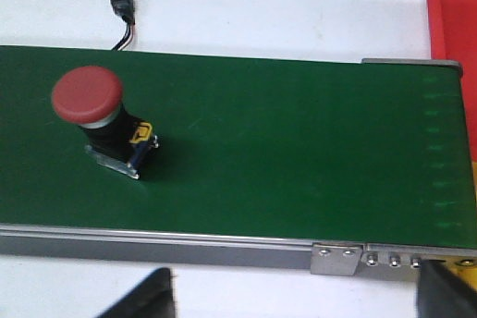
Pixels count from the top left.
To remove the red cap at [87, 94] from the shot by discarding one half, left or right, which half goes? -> left
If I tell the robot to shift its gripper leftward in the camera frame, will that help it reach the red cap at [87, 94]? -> yes
